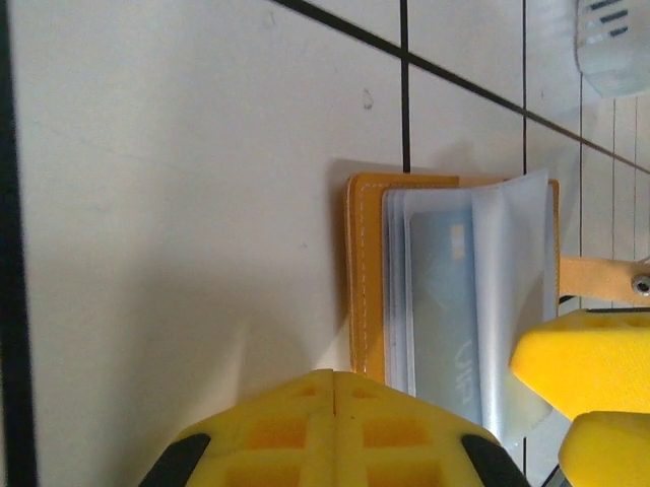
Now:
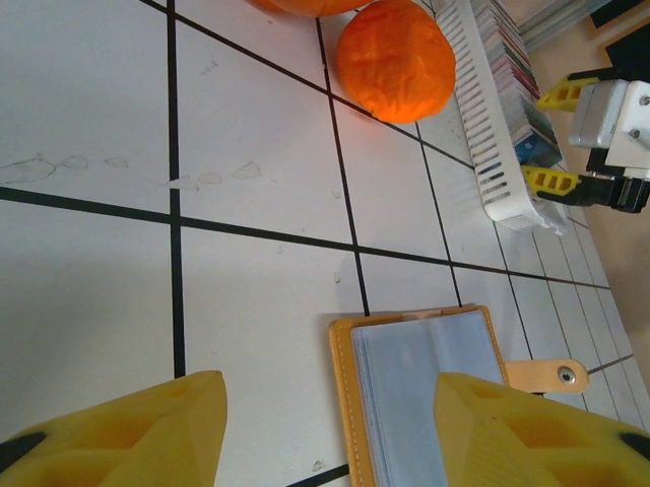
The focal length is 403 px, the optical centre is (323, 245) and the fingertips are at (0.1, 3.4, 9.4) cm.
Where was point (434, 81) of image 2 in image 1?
out of view
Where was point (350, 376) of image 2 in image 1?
[372, 271]
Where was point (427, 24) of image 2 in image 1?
out of view
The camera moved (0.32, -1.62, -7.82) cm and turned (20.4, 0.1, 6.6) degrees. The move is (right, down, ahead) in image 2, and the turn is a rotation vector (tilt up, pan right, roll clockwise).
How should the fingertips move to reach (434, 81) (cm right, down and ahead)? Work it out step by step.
Match in image 1: out of view, so can't triangulate
Depth by eye ≈ 22.5 cm
Right of the camera ≈ 6.3 cm
Down from the camera ≈ -9.3 cm
From the fingertips = (right, down, depth) - fingertips = (6.3, -9.3, 22.5) - (0.1, 3.4, 9.4) = (6.2, -12.7, 13.1) cm
Is that point where the fingertips would close? no
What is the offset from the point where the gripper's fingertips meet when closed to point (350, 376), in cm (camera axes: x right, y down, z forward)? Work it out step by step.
Match in image 1: (372, 271)
Lens distortion: small
Corrected for the turn = (372, 271) rotated by (-20.4, -0.1, -6.6) degrees = (387, 418)
Disparity in y = 418 - 376 = 42 px
Pixels from centre = 418 - 245 = 173 px
Depth = (focal length · move down - pixels from centre · move ahead) / disparity = (403 · (-1.62) - 173 · (-7.82)) / 42 = (-652.86 - (-1352.86)) / 42 = 700 / 42 = 16.7 cm
Right of the camera = (x - centre x) · depth / focal length = (350 - 323) · 16.7 / 403 = 1.1 cm
Down from the camera = (y - centre y) · depth / focal length = (376 - 245) · 16.7 / 403 = 5.4 cm
From the fingertips = (right, down, depth) - fingertips = (1.1, 5.4, 16.7) - (0.1, 3.4, 9.4) = (1.0, 2.0, 7.3) cm
Is that point where the fingertips would close? no
